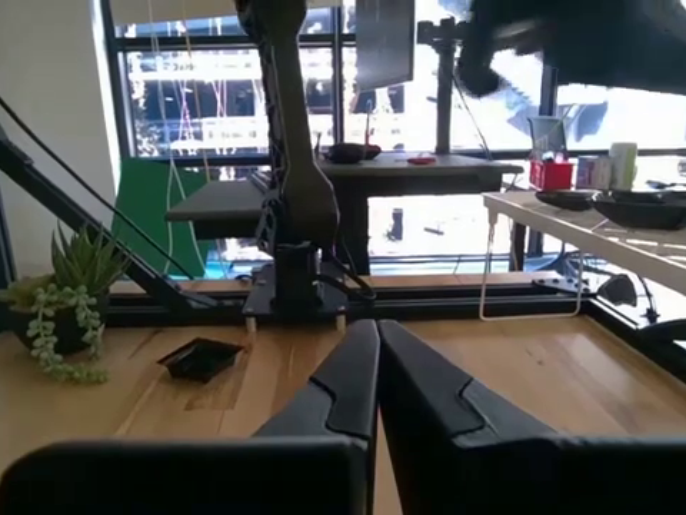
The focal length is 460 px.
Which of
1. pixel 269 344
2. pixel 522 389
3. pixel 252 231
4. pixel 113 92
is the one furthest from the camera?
pixel 113 92

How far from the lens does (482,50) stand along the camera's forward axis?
0.216 metres

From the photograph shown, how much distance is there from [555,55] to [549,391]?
0.964 ft

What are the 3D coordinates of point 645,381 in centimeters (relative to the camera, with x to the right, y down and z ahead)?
(28.1, 11.5, 42.7)

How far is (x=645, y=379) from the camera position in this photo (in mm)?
430

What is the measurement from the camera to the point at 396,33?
39.04 inches

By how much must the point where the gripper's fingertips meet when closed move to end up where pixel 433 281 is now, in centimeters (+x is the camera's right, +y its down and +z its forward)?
(11.9, 1.5, 55.3)

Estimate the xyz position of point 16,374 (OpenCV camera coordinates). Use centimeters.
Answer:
(-32.4, 11.5, 45.1)

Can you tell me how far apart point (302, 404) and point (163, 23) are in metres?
3.409

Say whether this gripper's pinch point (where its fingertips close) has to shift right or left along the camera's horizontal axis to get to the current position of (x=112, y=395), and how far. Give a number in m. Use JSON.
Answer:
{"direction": "left", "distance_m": 0.218}

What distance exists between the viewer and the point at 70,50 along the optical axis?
2.549m

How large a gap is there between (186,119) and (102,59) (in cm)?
57.7

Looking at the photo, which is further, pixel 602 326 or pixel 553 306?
pixel 553 306

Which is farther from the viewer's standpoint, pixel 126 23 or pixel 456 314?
pixel 126 23

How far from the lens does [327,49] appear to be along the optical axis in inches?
120.79

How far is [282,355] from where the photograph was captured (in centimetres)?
48.7

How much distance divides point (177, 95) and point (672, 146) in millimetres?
3500

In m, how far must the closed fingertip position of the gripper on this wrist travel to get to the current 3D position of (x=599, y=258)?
0.255

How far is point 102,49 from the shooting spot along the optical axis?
8.746 feet

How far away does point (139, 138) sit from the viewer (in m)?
3.031

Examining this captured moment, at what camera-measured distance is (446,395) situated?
6.9 centimetres

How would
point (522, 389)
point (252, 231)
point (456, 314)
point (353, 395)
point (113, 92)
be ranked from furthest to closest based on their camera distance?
point (113, 92) > point (252, 231) > point (456, 314) > point (522, 389) > point (353, 395)

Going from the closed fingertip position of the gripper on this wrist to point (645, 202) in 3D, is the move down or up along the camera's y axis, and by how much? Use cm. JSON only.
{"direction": "up", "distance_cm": 6.3}

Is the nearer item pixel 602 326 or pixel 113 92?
pixel 602 326

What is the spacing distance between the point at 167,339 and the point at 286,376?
0.559 ft

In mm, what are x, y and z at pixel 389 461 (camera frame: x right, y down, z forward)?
(33, 145, 328)

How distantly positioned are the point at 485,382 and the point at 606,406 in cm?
10.0
